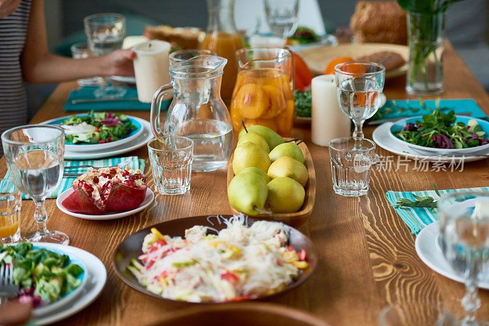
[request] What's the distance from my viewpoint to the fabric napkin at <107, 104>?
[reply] 205 centimeters.
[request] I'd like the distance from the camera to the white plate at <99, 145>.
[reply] 172 centimeters.
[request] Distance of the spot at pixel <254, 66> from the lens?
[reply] 175 centimeters.
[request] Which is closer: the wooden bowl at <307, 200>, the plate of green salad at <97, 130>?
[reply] The wooden bowl.
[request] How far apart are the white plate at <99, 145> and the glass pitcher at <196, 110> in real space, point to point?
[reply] 23 centimeters.
